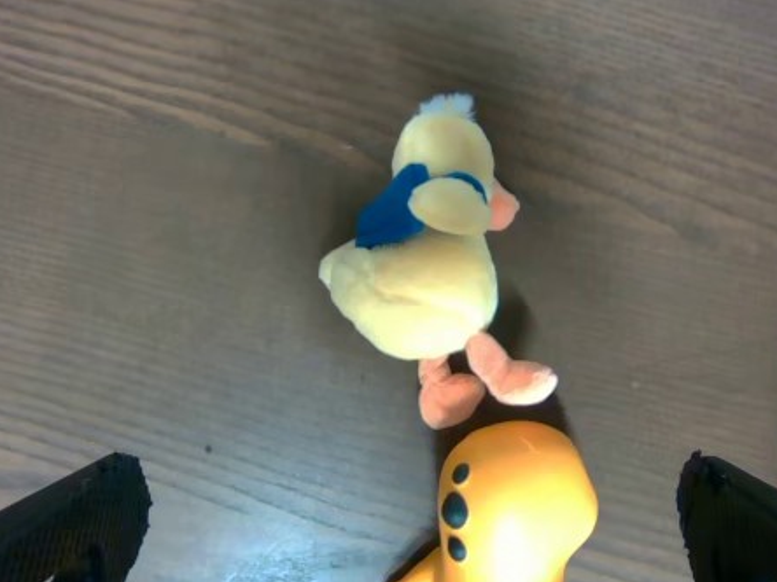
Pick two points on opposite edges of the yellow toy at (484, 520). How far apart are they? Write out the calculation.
True size ≈ 5.6 cm
Opposite edges: (437, 498), (567, 559)
Size in the image = √((567 - 437)² + (559 - 498)²) = 144 px
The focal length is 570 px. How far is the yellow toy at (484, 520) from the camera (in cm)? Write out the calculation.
Depth = focal length · true size / size in the image = 570 · 5.6 / 144 = 22.2 cm
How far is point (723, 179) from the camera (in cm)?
31.2
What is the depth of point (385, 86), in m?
0.308
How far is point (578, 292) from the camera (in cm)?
29.6
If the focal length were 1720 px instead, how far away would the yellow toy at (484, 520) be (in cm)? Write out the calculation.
Depth = focal length · true size / size in the image = 1720 · 5.6 / 144 = 66.9 cm
